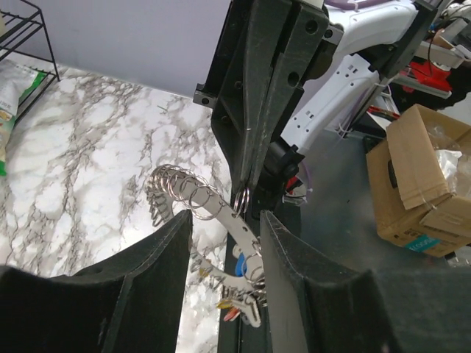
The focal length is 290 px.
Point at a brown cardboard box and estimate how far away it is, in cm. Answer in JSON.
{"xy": [409, 187], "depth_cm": 58.7}
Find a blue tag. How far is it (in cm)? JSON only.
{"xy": [424, 242], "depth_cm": 64.3}
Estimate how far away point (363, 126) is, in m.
0.902
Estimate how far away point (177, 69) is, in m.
0.778
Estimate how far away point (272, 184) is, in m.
0.630
